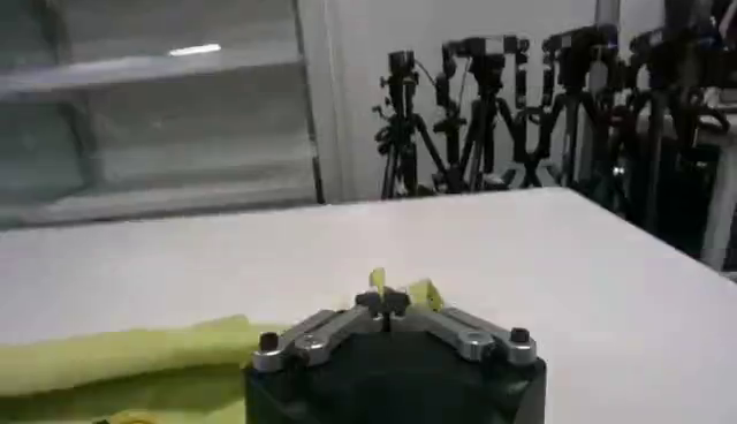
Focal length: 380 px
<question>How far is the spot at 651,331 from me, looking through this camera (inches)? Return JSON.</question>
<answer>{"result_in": 11.1}</answer>
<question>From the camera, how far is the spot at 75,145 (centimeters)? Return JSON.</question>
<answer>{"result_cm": 135.9}</answer>
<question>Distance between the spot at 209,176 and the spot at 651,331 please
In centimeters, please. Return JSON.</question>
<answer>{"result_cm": 128.6}</answer>
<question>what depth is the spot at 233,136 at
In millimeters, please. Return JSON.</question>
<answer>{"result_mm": 1395}</answer>
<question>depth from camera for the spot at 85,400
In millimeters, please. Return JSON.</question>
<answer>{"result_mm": 265}</answer>
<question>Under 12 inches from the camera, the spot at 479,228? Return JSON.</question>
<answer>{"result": false}</answer>
